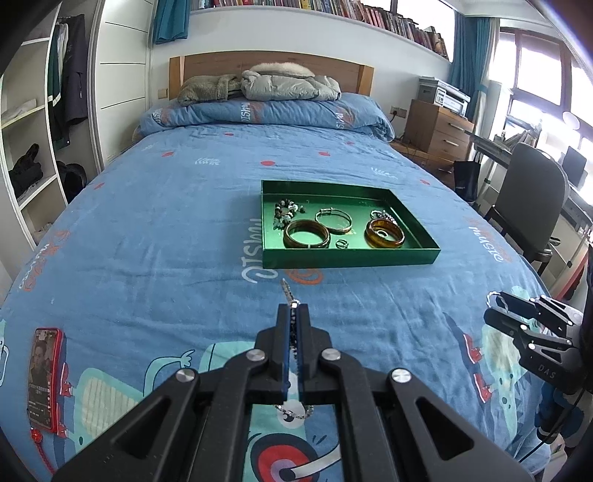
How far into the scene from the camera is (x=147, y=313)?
0.762ft

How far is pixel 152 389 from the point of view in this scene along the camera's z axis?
0.169 metres

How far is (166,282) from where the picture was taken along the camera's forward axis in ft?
0.885

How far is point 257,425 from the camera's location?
167 mm

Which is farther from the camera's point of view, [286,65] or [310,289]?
[286,65]

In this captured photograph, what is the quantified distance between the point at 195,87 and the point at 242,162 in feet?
2.707

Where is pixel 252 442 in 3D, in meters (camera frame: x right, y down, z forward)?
(-0.039, 0.180, 0.153)

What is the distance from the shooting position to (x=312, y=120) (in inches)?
45.04

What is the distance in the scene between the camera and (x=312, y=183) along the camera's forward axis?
0.466 metres

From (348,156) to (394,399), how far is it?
0.848m

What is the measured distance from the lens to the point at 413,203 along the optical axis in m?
0.543

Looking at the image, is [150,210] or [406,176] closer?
[150,210]

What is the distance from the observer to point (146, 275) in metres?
0.274

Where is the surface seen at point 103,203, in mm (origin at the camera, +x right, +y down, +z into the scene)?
(-477, -116, 414)

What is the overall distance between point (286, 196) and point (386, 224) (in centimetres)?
21.0

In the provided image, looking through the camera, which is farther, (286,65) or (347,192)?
(286,65)

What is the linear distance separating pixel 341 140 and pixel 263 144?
422mm

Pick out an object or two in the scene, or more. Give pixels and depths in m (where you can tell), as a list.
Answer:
- silver bangle (334,221)
- silver chain (287,291)
- red phone (45,375)
- blue quilt (167,223): 0.368 m
- chair (530,200)
- green tray (350,258): 0.314 m
